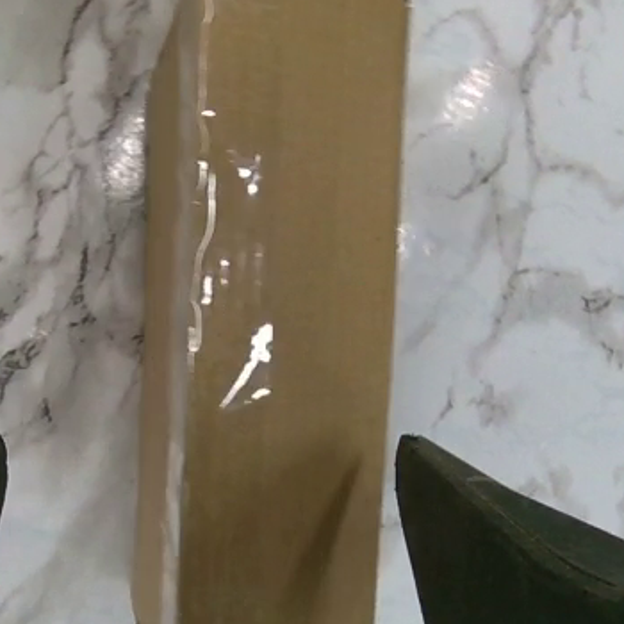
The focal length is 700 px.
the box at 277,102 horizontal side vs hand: right
